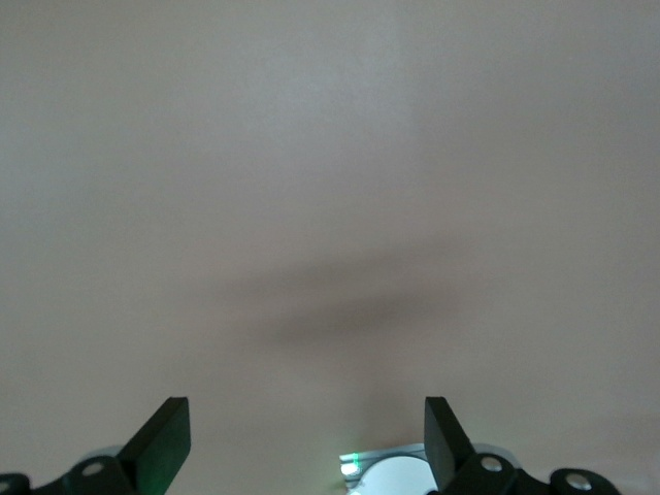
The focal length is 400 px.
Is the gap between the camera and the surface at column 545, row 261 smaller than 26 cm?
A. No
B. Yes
A. No
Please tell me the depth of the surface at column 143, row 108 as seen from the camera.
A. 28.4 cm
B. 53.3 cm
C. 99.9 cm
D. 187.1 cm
B. 53.3 cm
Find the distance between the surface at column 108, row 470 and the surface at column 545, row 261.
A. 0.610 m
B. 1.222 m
A. 0.610 m
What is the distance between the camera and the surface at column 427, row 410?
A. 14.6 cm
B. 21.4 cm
A. 14.6 cm
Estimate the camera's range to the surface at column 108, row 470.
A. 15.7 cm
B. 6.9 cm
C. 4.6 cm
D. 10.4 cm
D. 10.4 cm
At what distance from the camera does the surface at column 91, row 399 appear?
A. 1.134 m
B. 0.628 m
B. 0.628 m
